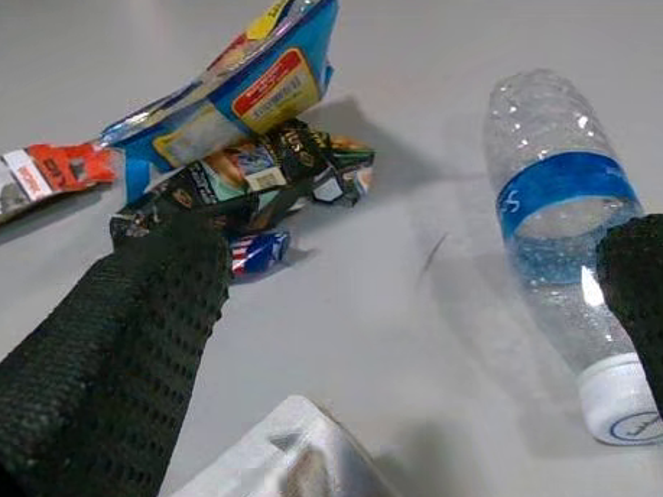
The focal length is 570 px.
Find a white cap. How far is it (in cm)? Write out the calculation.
Location: (618, 406)
Edge pixels: (599, 360), (634, 444)
Size in the image = √((634 − 599)² + (444 − 360)²) = 91 px
True size ≈ 2.7 cm
Depth = focal length × true size ÷ size in the image = 570 × 2.7 ÷ 91 = 16.9 cm
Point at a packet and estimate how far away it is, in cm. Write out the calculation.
Location: (250, 184)
Edge pixels: (111, 224), (368, 148)
Size in the image = √((368 − 111)² + (224 − 148)²) = 268 px
True size ≈ 13.3 cm
Depth = focal length × true size ÷ size in the image = 570 × 13.3 ÷ 268 = 28.3 cm
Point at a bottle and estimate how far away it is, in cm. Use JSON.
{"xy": [564, 191], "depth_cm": 20.4}
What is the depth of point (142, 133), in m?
0.24
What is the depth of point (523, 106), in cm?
25.2
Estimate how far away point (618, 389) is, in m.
0.16
